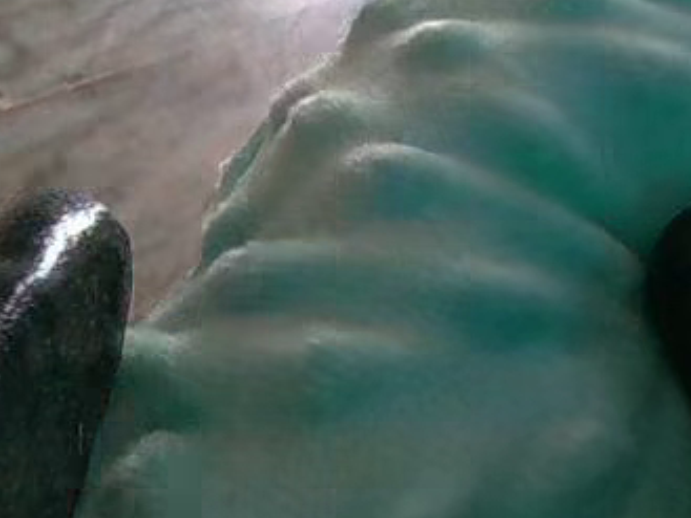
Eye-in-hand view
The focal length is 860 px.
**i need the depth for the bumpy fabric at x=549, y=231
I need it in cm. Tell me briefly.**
The bumpy fabric at x=549, y=231 has a depth from the camera of 9.8 cm.

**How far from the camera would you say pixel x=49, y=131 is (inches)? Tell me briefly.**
Pixel x=49, y=131 appears at a camera distance of 27.5 in.

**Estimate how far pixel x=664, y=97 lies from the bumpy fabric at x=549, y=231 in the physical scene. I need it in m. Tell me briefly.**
A straight line from the bumpy fabric at x=549, y=231 to pixel x=664, y=97 would be 0.024 m long.

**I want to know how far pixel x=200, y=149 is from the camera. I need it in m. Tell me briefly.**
Pixel x=200, y=149 appears at a camera distance of 0.733 m.

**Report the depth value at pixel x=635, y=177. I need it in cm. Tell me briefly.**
Pixel x=635, y=177 has a depth from the camera of 10.3 cm.

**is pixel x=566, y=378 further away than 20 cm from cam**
No

